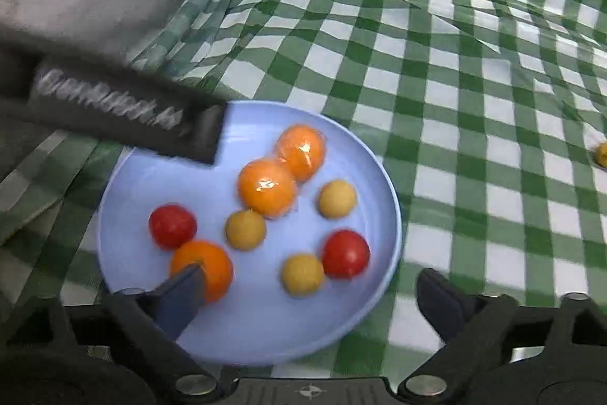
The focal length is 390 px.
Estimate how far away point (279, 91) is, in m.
0.347
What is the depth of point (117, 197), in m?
0.247
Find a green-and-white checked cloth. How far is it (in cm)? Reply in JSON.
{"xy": [493, 2], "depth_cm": 48.2}
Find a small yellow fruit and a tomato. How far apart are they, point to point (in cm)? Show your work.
Small yellow fruit: pixel (243, 227), depth ≈ 24.2 cm
Tomato: pixel (345, 257), depth ≈ 22.9 cm
Gap across the image ≈ 6.5 cm
Depth gap = 24.2 - 22.9 = 1.3 cm
Distance = √(gap across the image² + depth gap²) = √(6.5² + 1.3²) = 6.6 cm
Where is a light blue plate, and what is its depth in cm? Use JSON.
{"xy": [255, 326], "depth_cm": 21.7}
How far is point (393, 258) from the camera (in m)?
0.228
